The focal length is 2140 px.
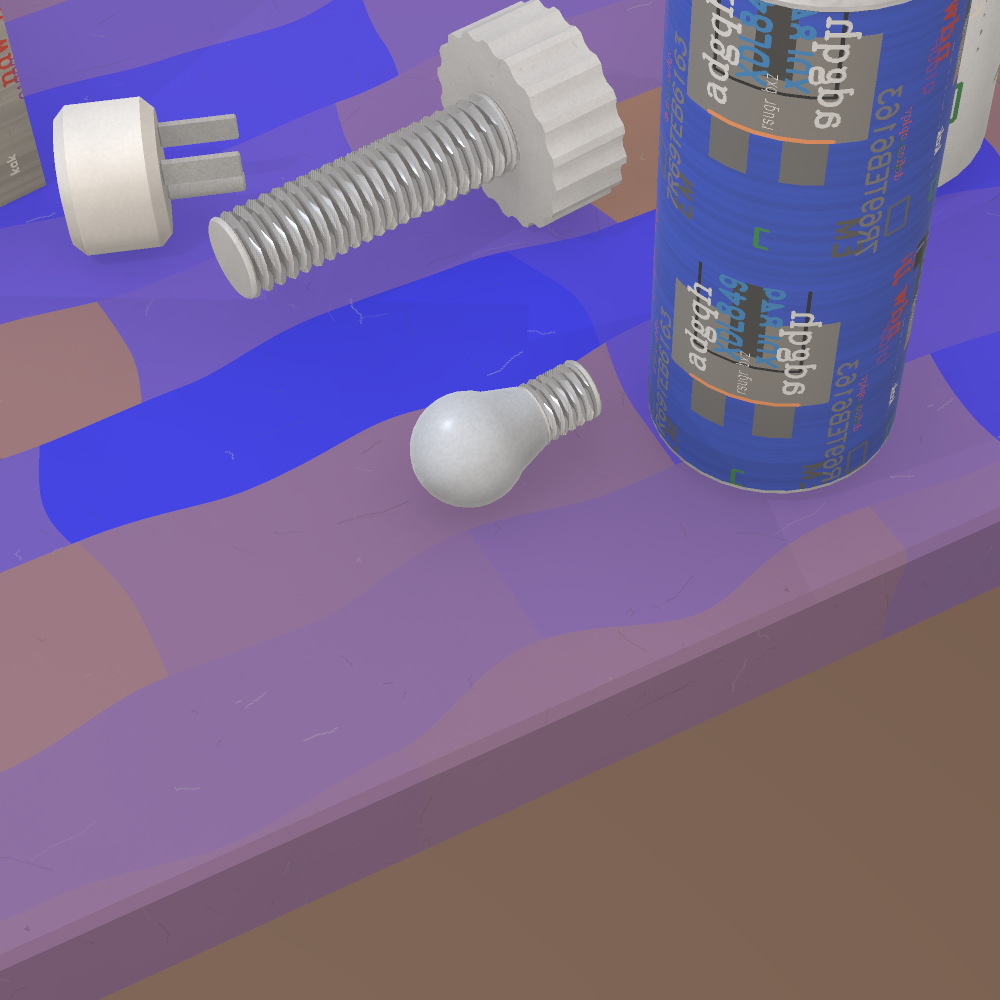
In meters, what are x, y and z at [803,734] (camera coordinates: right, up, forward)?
(0.162, -0.125, 1.144)

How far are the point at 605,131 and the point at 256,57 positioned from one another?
0.370 ft

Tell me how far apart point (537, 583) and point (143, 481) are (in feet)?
0.29

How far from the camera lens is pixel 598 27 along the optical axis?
0.55 meters

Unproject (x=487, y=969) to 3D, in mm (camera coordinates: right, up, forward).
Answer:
(-6, -233, 1064)

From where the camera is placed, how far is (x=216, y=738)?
41.5 cm

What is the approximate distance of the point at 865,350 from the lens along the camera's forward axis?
0.41m

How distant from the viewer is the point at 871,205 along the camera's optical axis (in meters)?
0.38

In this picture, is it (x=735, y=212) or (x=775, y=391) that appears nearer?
(x=735, y=212)

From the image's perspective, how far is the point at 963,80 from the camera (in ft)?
1.55

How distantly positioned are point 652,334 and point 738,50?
0.303 feet

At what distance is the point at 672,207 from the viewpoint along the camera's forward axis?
1.320 feet

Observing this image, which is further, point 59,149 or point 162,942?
point 59,149

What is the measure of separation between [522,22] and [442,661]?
146 millimetres

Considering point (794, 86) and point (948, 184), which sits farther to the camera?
point (948, 184)

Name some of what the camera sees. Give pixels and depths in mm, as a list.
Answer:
- bolt (487, 131): 477 mm

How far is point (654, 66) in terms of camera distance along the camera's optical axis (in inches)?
21.06

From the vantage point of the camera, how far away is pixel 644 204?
0.50 meters
